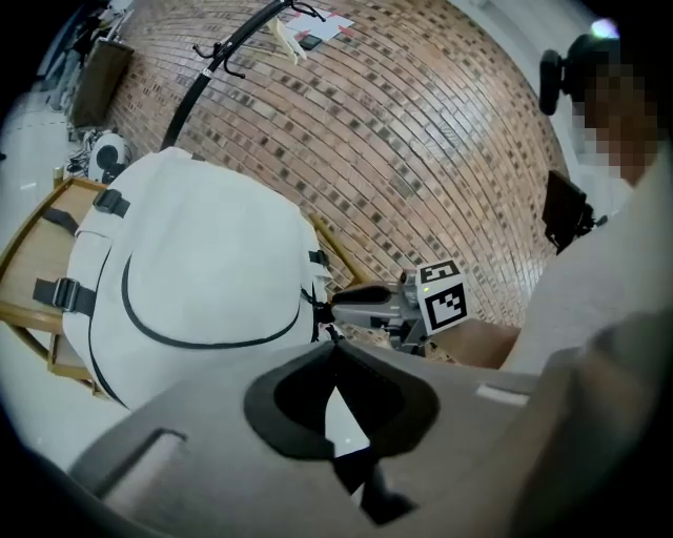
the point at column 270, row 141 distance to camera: 0.58 meters
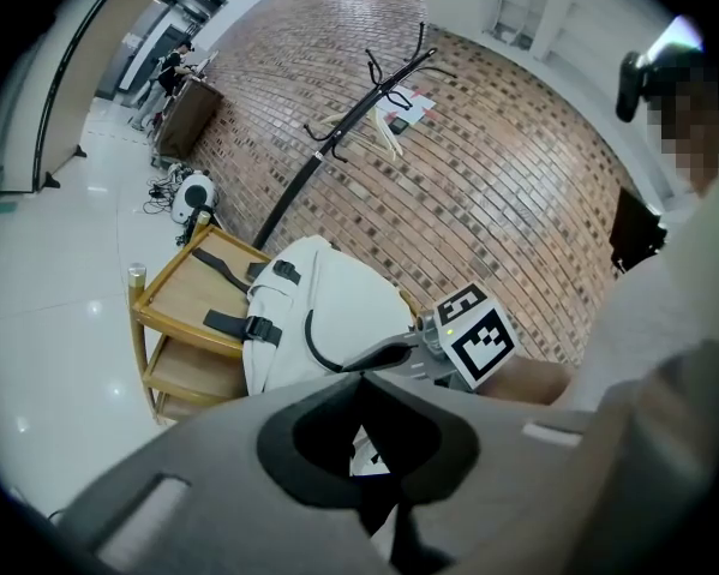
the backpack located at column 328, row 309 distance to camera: 0.32 meters
